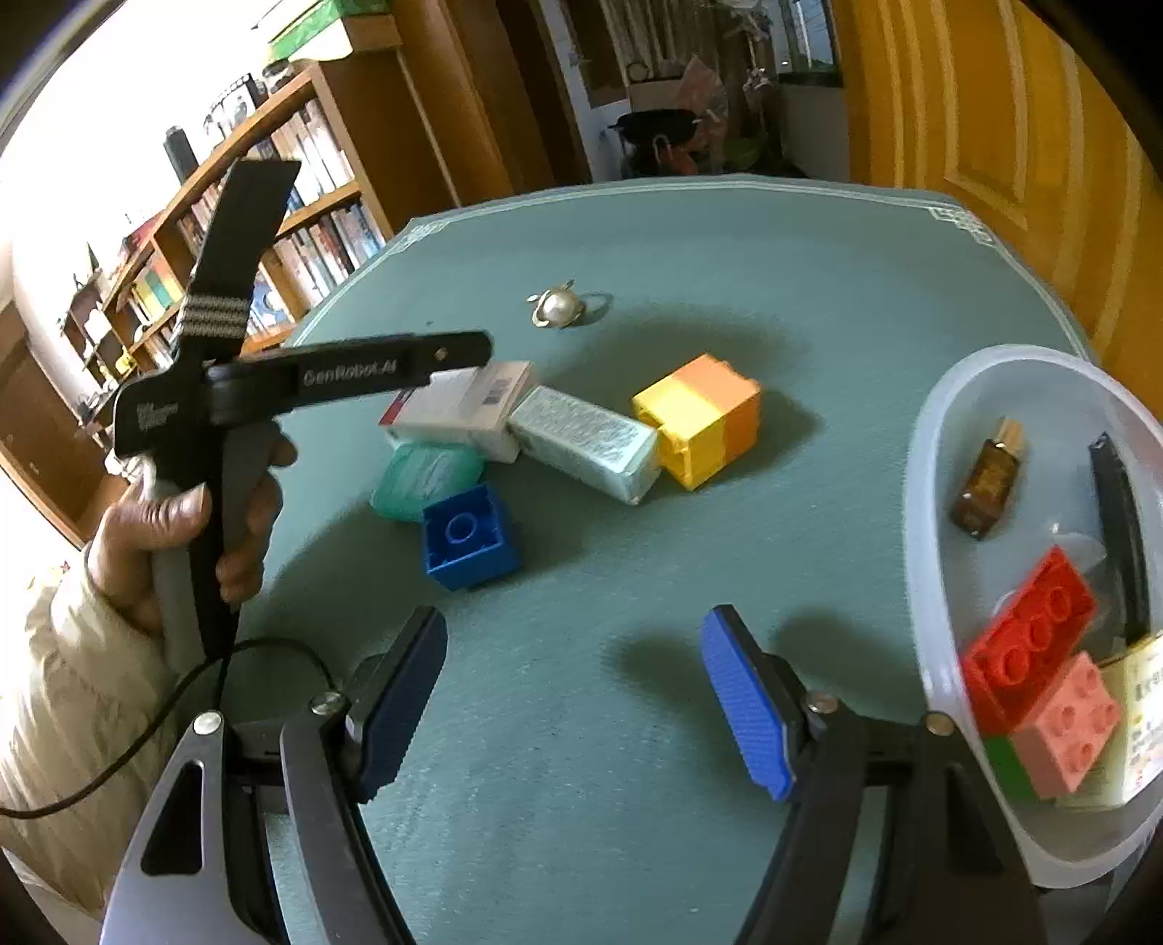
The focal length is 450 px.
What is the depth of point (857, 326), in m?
0.20
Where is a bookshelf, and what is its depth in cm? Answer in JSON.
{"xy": [397, 136], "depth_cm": 59.7}
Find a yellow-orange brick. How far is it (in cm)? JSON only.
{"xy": [704, 411], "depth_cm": 15.6}
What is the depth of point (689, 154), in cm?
187.4
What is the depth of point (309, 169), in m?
0.61
